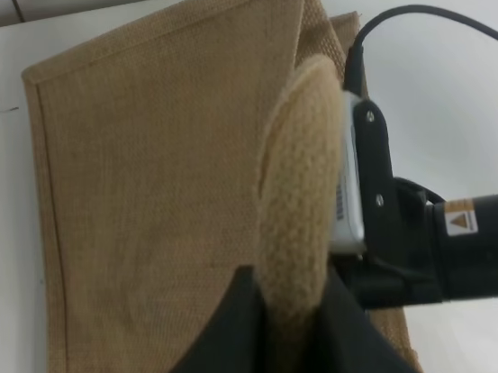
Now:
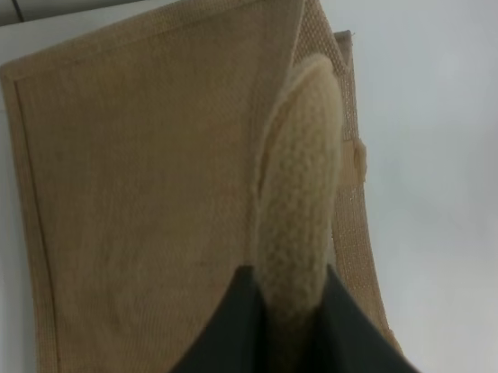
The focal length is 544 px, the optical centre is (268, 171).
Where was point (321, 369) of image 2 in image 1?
on the gripper
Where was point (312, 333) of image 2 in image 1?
on the gripper
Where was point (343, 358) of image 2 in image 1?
on the gripper
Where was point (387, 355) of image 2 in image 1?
on the gripper
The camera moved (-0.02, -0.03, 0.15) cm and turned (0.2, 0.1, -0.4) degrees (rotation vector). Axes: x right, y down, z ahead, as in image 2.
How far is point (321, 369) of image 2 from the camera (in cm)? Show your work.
In image 1: it moves with the camera, so can't triangulate
Depth ≈ 9.5 cm
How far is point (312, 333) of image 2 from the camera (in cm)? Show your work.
In image 1: it moves with the camera, so can't triangulate
Depth ≈ 10.0 cm
